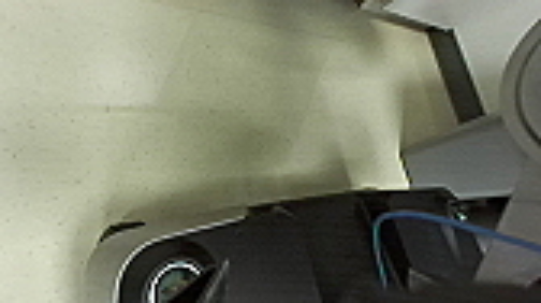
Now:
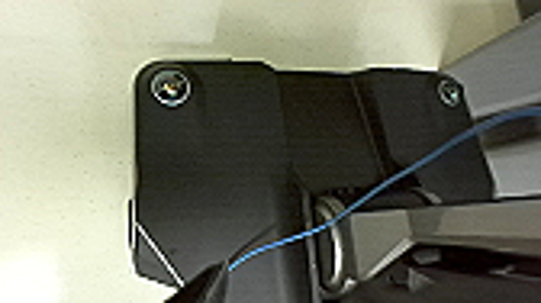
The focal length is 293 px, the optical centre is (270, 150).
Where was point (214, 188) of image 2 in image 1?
out of view
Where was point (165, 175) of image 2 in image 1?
out of view
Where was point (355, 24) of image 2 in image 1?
[327, 111]
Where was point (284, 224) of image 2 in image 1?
out of view
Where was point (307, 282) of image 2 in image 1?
out of view
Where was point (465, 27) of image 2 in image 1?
[414, 108]
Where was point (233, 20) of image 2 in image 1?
[206, 115]
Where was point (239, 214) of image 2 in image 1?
out of view
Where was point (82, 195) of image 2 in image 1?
out of view
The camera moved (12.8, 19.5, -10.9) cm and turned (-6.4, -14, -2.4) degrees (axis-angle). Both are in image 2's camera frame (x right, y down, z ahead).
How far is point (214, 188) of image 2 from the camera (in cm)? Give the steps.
Match in image 1: out of view, so can't triangulate
Estimated depth: about 41.9 cm
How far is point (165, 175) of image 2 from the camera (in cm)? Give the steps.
Match in image 1: out of view, so can't triangulate
Estimated depth: about 41.2 cm
